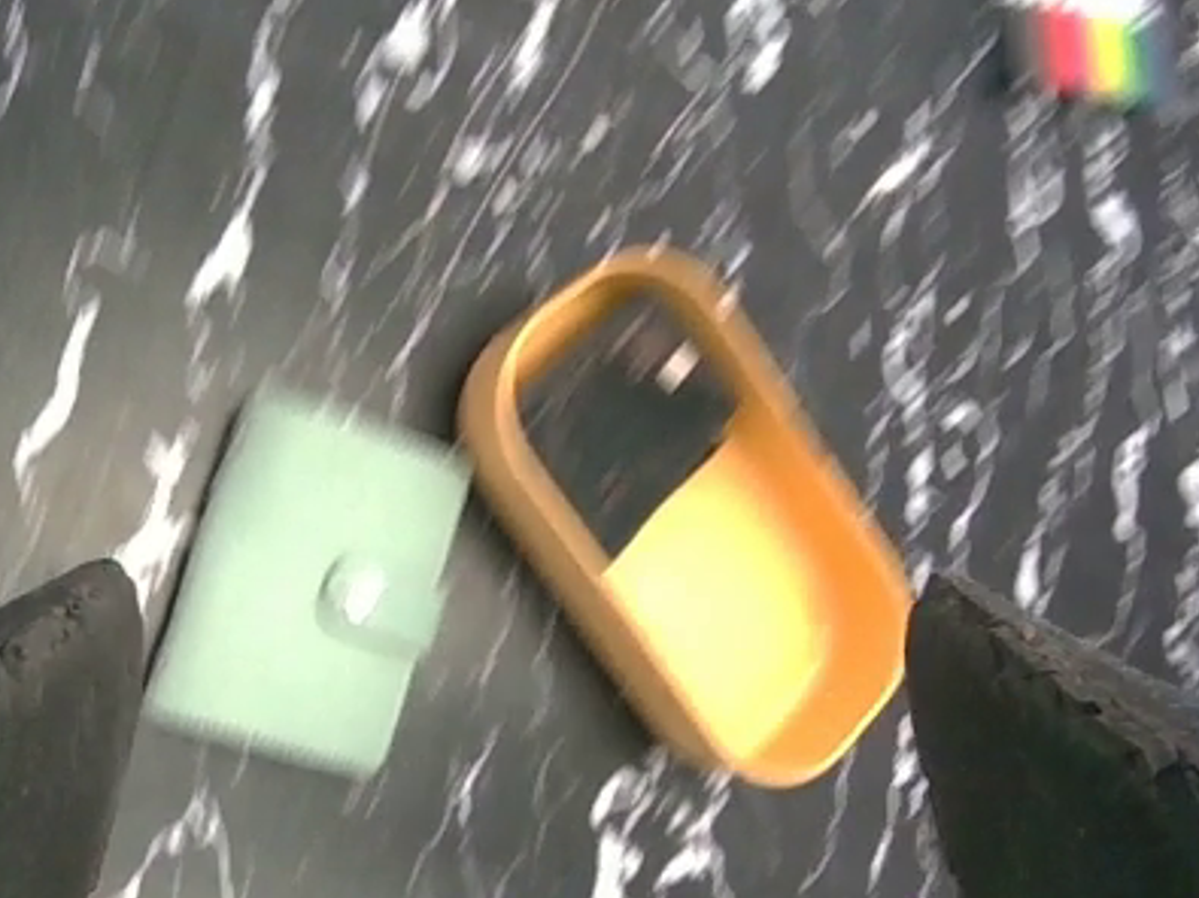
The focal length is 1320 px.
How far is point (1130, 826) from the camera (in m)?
0.093
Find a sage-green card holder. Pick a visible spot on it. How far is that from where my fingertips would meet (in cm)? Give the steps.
Where the fingertips would meet: pixel (520, 600), depth: about 14.9 cm
Sage-green card holder: pixel (302, 629), depth: about 40.7 cm
Ahead = object depth - fingertip depth = 40.7 - 14.9 = 25.8 cm
Right of the fingertips: about -7.2 cm
Down from the fingertips: about 4.0 cm
Distance = sqrt(ahead^2 + right^2 + down^2) = sqrt(25.8^2 + (-7.2)^2 + 4.0^2) = 27.1 cm
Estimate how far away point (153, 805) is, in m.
0.395
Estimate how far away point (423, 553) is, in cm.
42.8
